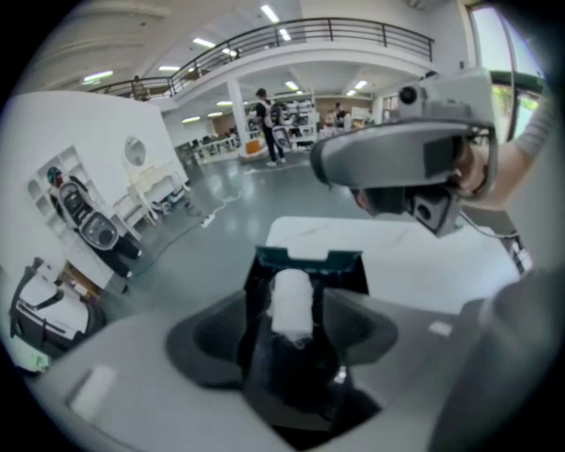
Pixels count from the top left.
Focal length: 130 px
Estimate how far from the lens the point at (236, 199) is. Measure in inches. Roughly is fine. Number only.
74
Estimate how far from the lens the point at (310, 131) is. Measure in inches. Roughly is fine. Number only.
137
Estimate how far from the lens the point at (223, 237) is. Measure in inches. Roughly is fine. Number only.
52
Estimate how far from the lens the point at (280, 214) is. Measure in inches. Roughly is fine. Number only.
59
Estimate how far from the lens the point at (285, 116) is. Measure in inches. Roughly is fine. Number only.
116
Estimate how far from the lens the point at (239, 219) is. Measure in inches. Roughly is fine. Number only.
60
